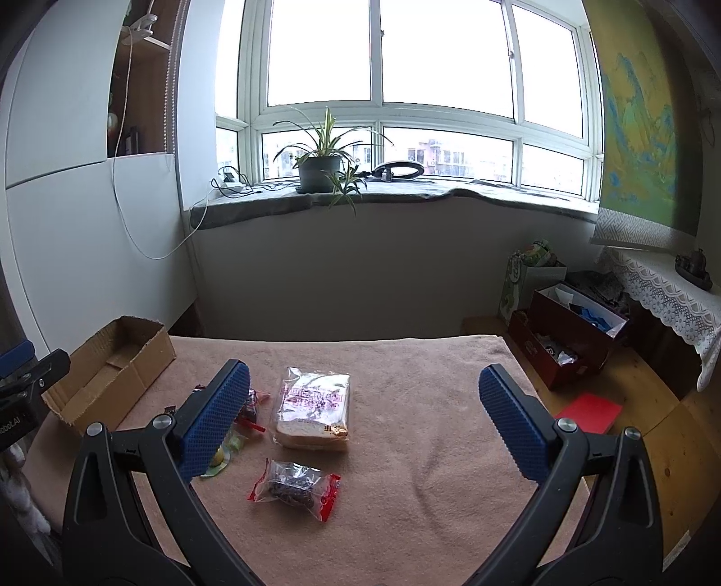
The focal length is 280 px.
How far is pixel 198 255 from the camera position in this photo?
82.6 cm

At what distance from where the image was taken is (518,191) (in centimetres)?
112.8

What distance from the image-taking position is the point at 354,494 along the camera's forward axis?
0.720ft

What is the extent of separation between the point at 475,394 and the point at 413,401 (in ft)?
0.29

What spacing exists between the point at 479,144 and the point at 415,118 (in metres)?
0.43

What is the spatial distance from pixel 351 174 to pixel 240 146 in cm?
102.8

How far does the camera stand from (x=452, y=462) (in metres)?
0.25

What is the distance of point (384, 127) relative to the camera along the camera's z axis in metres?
1.36

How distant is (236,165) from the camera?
1.32 m

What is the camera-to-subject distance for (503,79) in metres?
1.23

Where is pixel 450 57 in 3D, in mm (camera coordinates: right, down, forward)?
(525, -1358, 1182)

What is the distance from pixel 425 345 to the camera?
0.45 meters

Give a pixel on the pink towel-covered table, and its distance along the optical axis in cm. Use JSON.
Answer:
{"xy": [428, 451], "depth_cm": 26.4}

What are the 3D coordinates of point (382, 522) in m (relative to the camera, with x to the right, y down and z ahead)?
(0.019, 0.221, 0.188)

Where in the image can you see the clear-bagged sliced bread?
(313, 408)

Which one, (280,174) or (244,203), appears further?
(280,174)

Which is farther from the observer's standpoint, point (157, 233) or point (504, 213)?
point (504, 213)

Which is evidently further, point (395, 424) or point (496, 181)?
point (496, 181)

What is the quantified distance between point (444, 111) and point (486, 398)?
164.0cm
